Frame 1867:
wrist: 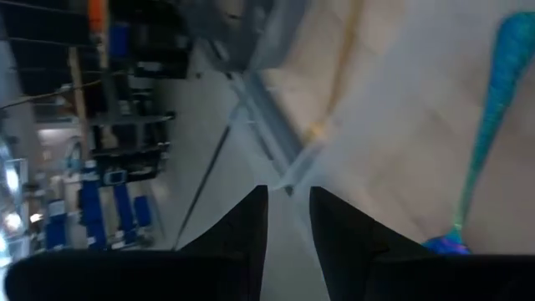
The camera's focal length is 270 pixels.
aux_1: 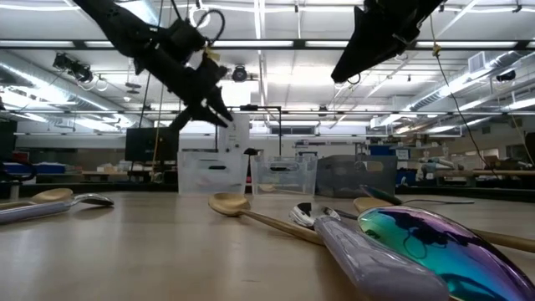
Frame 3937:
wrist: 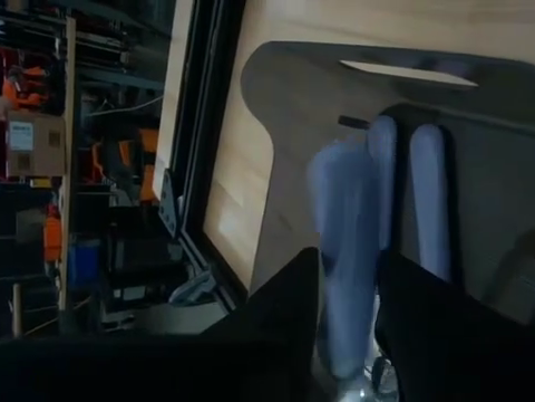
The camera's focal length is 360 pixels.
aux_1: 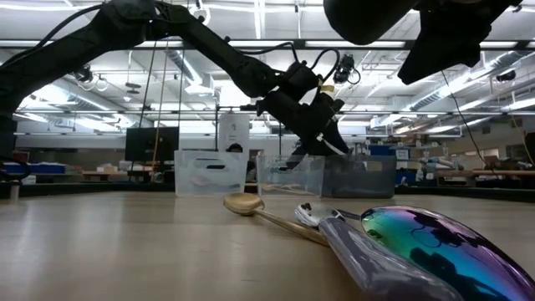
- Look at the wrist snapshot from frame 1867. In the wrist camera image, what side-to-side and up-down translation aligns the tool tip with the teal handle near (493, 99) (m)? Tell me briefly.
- 0.125 meters right and 0.030 meters up, roughly.
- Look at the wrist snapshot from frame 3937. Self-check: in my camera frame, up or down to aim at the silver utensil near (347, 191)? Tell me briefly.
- Up in the wrist-cam view.
